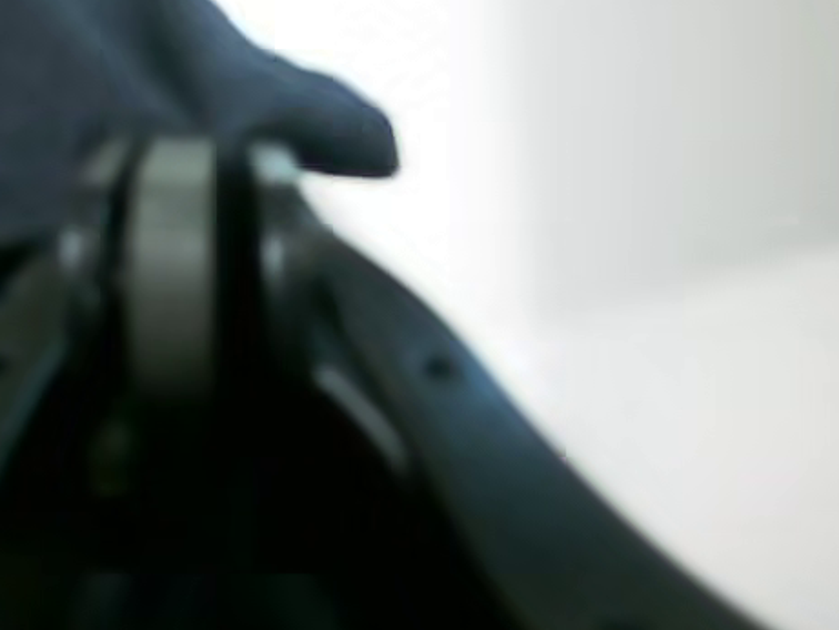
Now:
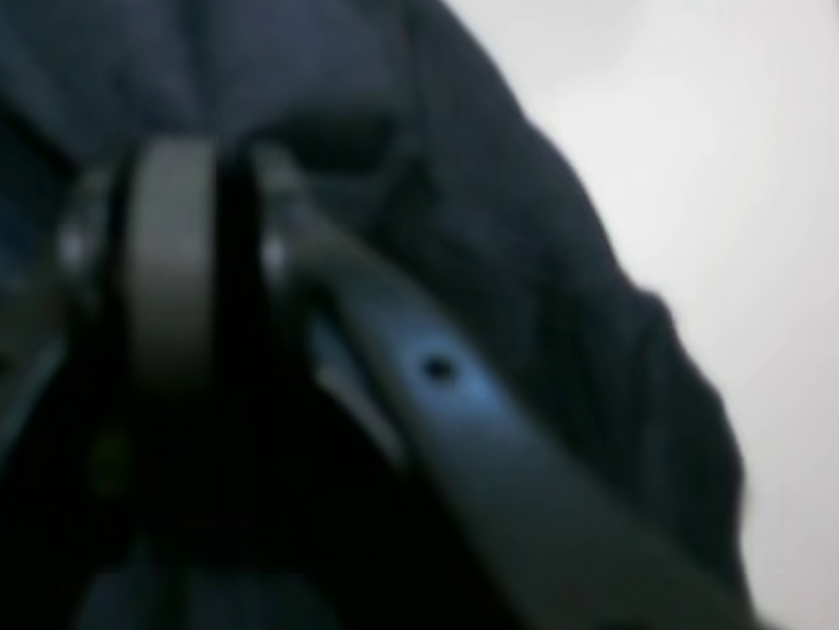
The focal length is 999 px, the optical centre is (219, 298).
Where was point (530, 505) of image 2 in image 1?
on the gripper
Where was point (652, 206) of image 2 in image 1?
out of view
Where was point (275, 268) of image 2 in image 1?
on the gripper
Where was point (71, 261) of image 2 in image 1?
on the gripper
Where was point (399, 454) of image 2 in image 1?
on the gripper
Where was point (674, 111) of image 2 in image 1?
out of view
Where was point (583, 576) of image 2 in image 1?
on the gripper
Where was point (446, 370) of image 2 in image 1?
on the gripper
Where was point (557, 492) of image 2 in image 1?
on the gripper
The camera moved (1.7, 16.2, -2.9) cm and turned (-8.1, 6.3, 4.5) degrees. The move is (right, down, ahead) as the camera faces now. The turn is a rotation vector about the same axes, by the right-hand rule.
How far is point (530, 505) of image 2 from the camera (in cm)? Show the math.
In image 1: it moves with the camera, so can't triangulate
Estimated depth ≈ 6.8 cm
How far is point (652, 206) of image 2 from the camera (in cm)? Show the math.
In image 1: out of view, so can't triangulate
Estimated depth ≈ 21.8 cm
